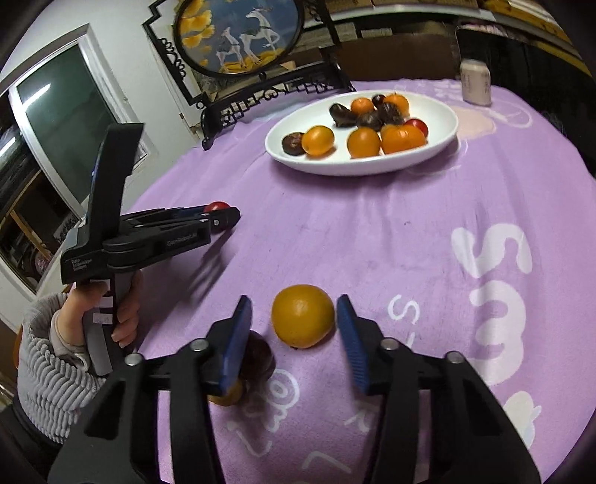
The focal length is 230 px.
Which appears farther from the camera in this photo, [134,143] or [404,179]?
[404,179]

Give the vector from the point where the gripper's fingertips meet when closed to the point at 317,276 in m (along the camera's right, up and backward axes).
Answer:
(0.015, 0.013, -0.034)

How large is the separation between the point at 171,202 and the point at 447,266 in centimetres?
39.0

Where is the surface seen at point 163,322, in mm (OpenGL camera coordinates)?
(-121, -73, -177)

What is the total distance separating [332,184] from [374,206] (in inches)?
2.25

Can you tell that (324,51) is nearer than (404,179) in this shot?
No

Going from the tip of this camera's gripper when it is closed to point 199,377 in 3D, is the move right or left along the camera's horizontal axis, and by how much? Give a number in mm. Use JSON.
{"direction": "left", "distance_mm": 32}

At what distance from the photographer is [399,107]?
26.3 cm

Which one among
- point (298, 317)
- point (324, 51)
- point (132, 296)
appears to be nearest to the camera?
point (298, 317)

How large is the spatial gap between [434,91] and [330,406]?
0.572 meters

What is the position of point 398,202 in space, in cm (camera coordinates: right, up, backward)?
(8.8, 3.5, -18.2)

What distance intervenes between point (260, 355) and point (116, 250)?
0.366ft

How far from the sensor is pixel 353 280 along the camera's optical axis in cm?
15.0

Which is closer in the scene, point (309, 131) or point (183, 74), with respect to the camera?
point (309, 131)

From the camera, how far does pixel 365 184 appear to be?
210mm

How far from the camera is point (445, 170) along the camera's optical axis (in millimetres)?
187

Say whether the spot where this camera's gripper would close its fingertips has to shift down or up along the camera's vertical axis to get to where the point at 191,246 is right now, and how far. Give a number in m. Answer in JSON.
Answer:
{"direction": "up", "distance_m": 0.034}

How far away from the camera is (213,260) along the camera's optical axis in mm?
210

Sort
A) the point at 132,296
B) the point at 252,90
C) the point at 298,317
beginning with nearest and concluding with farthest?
the point at 298,317
the point at 132,296
the point at 252,90

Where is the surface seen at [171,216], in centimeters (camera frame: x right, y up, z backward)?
(-12.8, 2.8, -21.2)

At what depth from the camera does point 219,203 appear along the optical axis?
238 millimetres

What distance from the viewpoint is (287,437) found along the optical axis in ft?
0.305

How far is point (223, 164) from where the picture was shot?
0.371 metres

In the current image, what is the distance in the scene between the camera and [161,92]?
101.7 centimetres

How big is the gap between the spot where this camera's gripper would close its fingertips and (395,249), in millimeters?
82

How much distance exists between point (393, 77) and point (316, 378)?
4.005 feet

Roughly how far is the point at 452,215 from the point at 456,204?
1.5 cm
